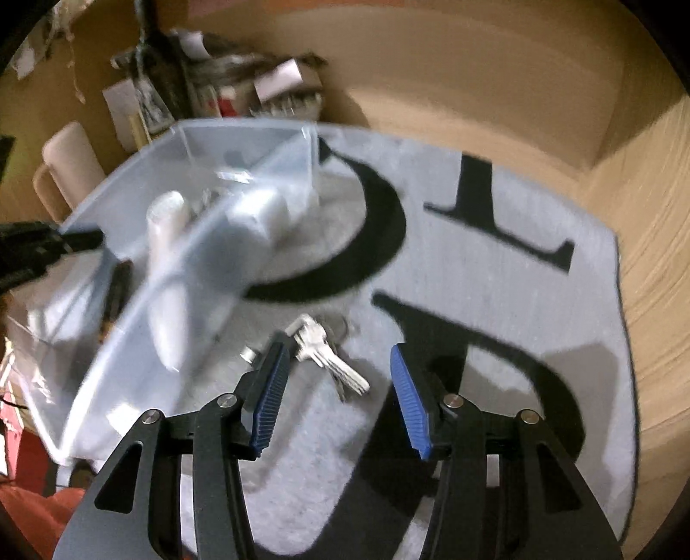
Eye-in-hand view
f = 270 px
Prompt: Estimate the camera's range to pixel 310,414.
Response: 13.3 cm

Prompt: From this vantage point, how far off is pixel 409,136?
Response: 34.6 cm

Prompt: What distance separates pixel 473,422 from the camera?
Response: 6.4 cm

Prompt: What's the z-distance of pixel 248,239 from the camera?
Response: 16.2 cm

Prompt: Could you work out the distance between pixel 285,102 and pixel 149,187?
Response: 20.7 cm

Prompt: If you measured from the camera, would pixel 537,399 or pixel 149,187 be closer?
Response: pixel 537,399

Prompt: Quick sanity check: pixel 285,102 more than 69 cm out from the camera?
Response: no

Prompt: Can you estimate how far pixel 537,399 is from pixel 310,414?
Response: 14.5 cm

